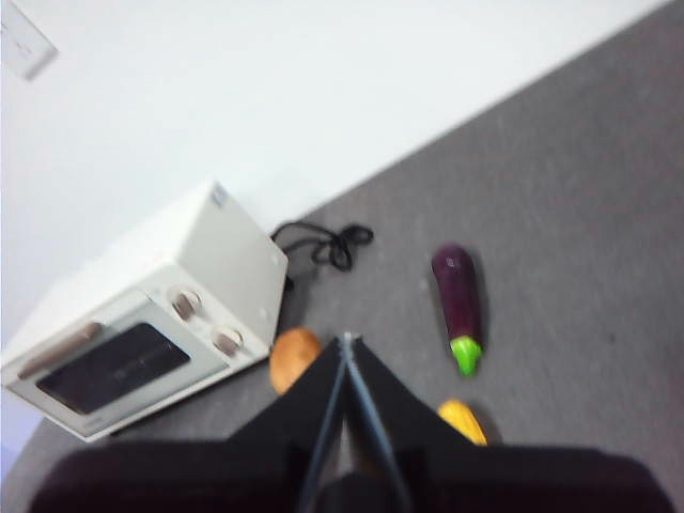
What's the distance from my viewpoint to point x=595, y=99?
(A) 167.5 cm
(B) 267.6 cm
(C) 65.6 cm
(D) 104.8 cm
(C) 65.6 cm
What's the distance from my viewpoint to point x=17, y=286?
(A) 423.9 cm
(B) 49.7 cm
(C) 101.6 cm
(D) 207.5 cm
(C) 101.6 cm
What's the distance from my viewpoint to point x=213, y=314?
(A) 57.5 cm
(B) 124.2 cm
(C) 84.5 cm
(A) 57.5 cm
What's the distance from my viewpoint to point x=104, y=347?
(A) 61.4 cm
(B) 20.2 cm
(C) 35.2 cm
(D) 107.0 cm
(A) 61.4 cm
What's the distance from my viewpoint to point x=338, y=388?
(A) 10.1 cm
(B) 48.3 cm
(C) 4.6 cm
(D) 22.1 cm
(A) 10.1 cm
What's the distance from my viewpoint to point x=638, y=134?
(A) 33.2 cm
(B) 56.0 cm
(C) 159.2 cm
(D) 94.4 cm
(B) 56.0 cm
